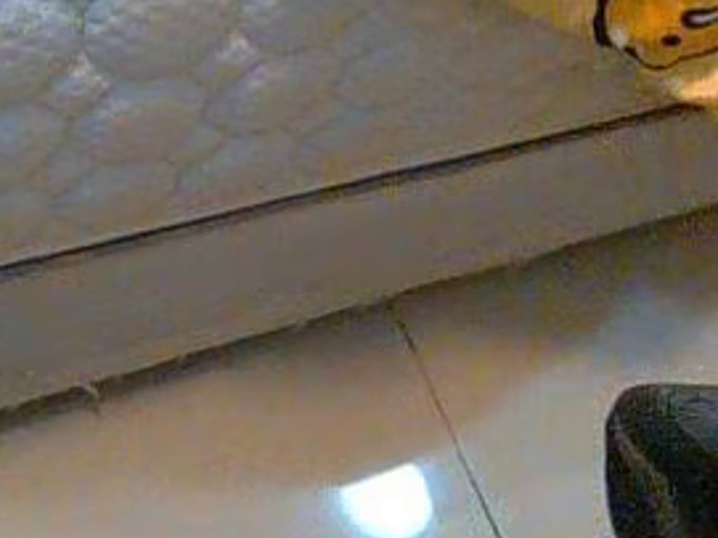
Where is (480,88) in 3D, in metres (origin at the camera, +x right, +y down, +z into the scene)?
(0.066, -0.099, 0.619)

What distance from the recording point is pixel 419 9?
1.680 feet

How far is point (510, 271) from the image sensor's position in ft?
3.23

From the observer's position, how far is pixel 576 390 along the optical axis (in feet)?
3.14

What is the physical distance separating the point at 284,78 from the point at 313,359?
413 mm

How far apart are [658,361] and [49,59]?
72.0 centimetres

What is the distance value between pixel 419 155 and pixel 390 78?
11.1 cm

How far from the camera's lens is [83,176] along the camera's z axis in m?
0.50

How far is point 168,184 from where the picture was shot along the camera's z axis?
54.5cm

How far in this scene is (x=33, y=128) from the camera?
44.6cm

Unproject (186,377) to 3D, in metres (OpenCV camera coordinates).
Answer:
(-0.138, 0.087, 0.840)

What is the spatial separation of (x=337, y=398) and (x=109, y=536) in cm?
21.8

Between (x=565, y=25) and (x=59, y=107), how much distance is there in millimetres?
250

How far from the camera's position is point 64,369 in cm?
74.1

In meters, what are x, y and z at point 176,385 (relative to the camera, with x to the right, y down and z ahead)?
(-0.145, 0.093, 0.835)

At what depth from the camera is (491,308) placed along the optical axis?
96.2 cm

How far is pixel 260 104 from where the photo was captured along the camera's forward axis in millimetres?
518
